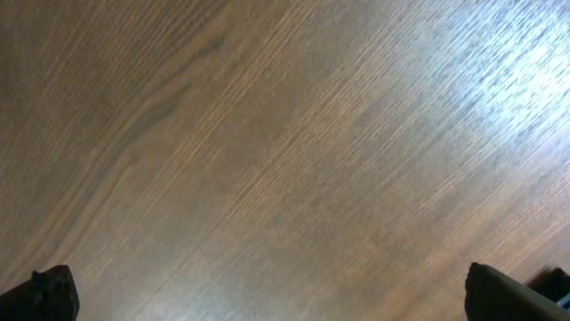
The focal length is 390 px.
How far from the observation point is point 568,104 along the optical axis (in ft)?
0.869

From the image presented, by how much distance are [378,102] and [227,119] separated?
9.8 cm

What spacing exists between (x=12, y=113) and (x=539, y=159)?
35.4cm

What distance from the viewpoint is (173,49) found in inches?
8.82

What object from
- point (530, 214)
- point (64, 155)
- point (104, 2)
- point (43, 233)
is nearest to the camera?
point (104, 2)

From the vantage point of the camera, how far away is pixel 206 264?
0.293 m

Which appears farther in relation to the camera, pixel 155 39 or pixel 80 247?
pixel 80 247

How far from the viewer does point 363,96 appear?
0.248m

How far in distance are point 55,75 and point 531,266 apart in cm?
37.6

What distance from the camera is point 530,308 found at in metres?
0.074

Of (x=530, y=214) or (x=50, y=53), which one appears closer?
(x=50, y=53)

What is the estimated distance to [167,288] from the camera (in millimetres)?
299

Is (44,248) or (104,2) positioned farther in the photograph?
(44,248)

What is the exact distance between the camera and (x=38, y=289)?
81 mm

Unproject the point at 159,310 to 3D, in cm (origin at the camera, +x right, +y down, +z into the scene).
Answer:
(-10.1, 12.0, 30.8)

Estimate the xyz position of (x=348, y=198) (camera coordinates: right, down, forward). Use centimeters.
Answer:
(4.5, 2.7, 28.0)

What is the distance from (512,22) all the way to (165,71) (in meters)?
0.212

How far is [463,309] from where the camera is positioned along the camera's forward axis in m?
0.336

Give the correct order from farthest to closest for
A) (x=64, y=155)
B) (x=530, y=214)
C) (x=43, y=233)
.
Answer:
(x=530, y=214), (x=43, y=233), (x=64, y=155)

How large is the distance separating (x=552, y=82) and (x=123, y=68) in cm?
27.2

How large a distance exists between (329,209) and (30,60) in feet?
0.708

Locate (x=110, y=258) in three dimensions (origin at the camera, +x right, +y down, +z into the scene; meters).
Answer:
(-0.130, 0.073, 0.282)

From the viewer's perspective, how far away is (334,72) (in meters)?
0.240
